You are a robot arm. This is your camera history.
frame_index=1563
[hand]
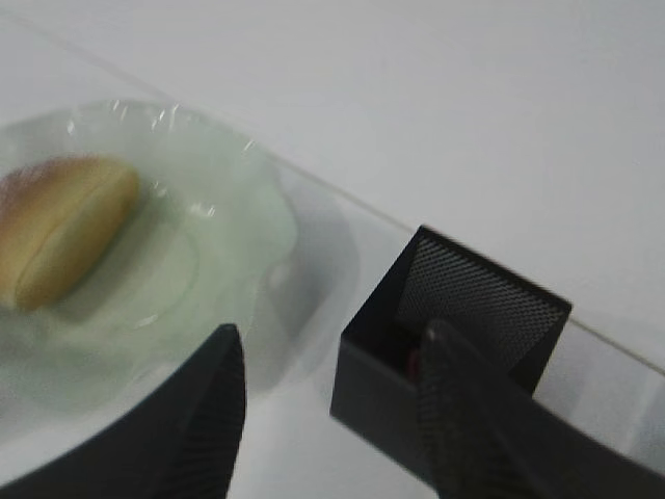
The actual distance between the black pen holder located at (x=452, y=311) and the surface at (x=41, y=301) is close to 9 inches.
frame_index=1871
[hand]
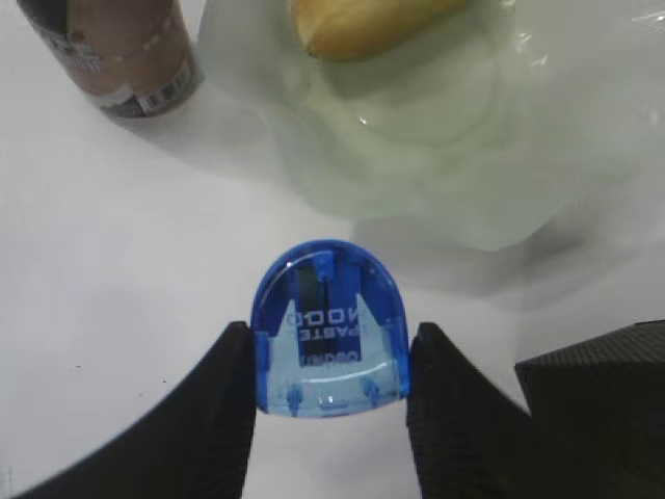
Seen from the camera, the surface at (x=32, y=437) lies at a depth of 9 inches.
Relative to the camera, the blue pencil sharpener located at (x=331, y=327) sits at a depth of 5 inches.
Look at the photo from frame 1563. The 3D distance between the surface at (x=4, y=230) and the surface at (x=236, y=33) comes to 12 inches.
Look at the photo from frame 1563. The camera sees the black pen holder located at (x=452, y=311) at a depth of 11 inches.
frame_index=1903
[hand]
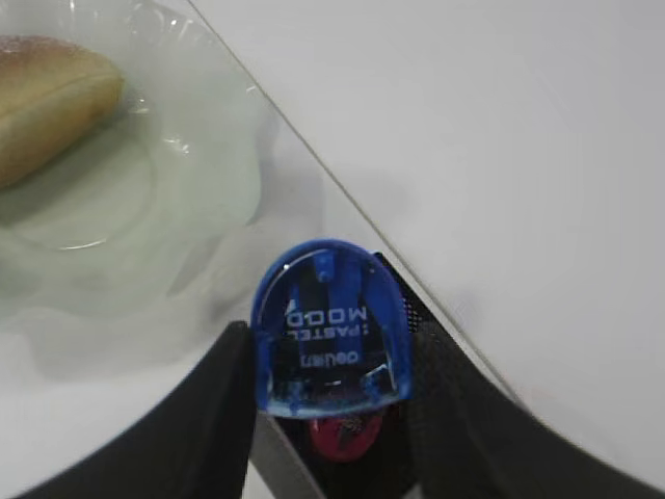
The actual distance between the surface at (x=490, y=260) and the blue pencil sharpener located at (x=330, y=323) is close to 10 inches.
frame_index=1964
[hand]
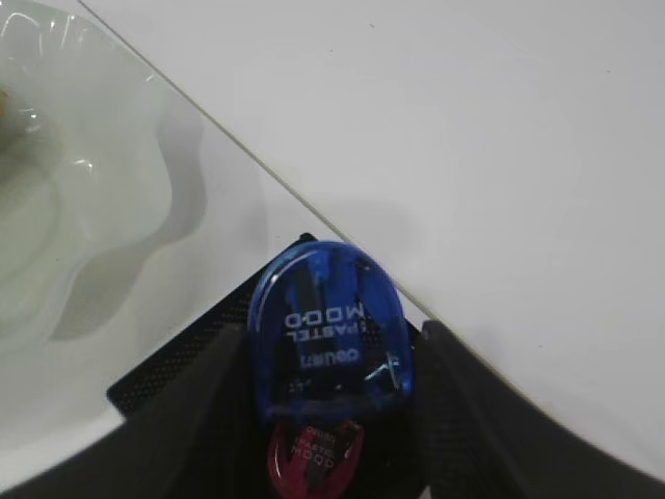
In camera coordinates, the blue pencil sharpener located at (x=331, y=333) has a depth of 4 inches.
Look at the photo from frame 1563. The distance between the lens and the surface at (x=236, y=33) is 20 inches.
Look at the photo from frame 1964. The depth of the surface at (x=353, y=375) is 4 inches.
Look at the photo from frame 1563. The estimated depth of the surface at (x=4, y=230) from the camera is 11 inches.
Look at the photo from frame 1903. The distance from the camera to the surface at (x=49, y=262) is 11 inches.
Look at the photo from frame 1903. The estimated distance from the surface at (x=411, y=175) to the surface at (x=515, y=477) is 12 inches.
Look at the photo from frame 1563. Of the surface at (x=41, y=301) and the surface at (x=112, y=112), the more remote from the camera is the surface at (x=112, y=112).
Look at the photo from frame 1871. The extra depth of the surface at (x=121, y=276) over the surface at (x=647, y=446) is 3 inches.
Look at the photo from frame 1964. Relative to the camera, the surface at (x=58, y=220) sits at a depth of 10 inches.
